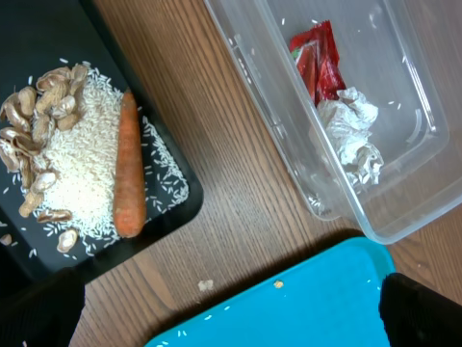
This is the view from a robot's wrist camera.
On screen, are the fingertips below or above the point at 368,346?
Above.

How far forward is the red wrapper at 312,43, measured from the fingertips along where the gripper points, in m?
About 0.244 m.

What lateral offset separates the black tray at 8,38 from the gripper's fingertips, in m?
Left 0.185 m.

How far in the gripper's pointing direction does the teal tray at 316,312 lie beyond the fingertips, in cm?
About 17.8 cm.

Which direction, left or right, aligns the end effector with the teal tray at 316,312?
Right.

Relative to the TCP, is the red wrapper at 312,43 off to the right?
Yes.

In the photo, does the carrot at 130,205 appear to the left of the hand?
Yes.

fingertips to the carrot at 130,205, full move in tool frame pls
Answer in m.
Left 0.087 m, down 0.067 m, forward 0.154 m.

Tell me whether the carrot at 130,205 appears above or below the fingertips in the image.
Above.

